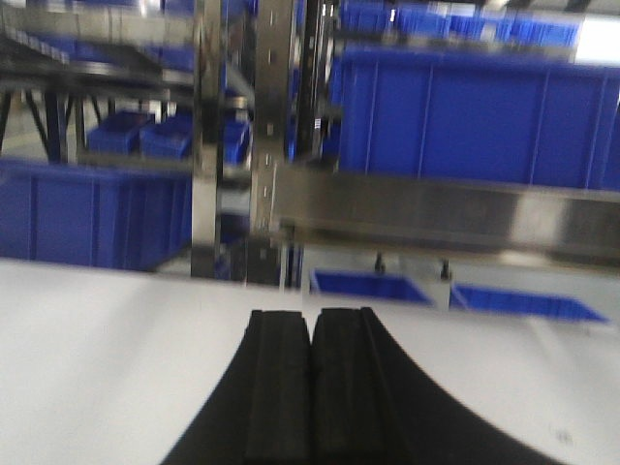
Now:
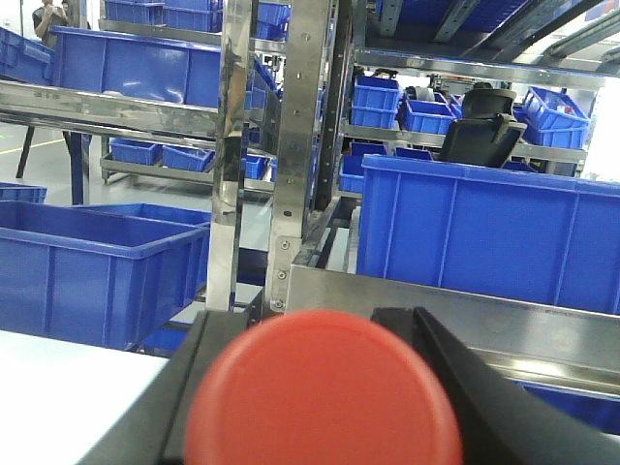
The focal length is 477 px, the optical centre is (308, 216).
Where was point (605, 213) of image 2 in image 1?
[574, 91]
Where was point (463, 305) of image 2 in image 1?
[444, 192]
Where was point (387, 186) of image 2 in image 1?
[365, 79]
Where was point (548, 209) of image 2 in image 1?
[520, 91]
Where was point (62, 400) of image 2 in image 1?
[53, 307]
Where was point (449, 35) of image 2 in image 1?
out of view
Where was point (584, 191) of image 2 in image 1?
[553, 71]
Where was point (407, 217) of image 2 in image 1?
[386, 109]
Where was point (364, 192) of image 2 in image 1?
[343, 89]
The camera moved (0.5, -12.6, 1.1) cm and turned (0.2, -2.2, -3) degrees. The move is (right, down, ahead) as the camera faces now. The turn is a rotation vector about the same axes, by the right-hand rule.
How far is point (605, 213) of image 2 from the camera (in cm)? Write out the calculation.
Same point in image 1: (574, 91)
Lens distortion: small
Corrected for the turn = (574, 91) rotated by (-0.2, 2.2, 3) degrees = (605, 105)
Parallax in y = 105 - 213 = -108 px
Pixels from centre = 105 - 216 = -111 px
Depth = (focal length * move down - pixels from centre * move ahead) / parallax = (477 * (-12.6) - (-111) * 1.1) / (-108) = (-6010.2 - (-122.1)) / (-108) = -5888.1 / (-108) = 54.5 cm
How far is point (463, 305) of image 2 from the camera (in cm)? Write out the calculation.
Same point in image 1: (444, 192)
Lens distortion: small
Corrected for the turn = (444, 192) rotated by (-0.2, 2.2, 3) degrees = (465, 201)
Parallax in y = 201 - 305 = -104 px
Pixels from centre = 201 - 216 = -15 px
Depth = (focal length * move down - pixels from centre * move ahead) / parallax = (477 * (-12.6) - (-15) * 1.1) / (-104) = (-6010.2 - (-16.5)) / (-104) = -5993.7 / (-104) = 57.6 cm
